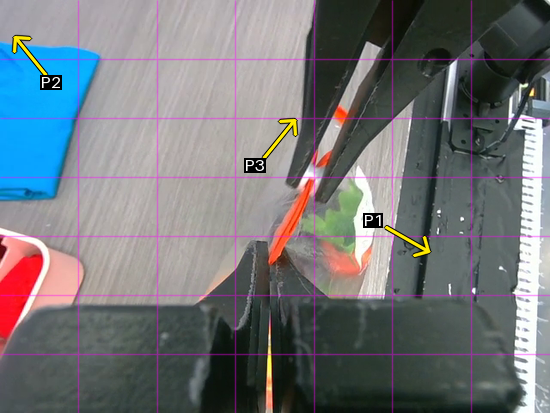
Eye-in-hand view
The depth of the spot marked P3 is four hundred sixty-seven millimetres.
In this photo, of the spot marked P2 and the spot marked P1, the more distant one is the spot marked P2.
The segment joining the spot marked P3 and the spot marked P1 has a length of two hundred forty-three millimetres.
